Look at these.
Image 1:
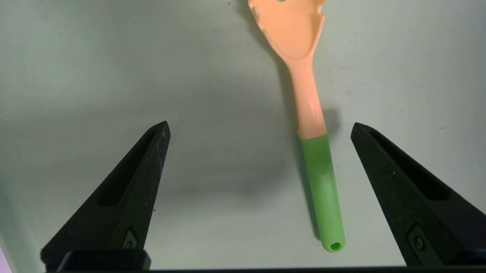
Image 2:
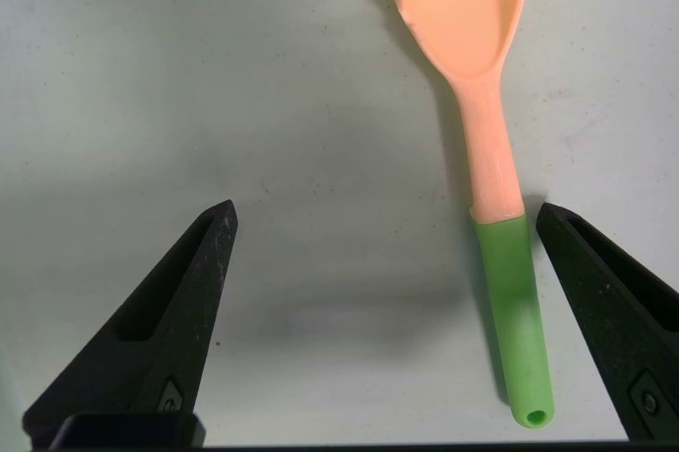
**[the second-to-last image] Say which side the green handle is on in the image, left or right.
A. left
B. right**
B

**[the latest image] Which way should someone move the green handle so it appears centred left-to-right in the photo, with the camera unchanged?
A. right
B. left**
B

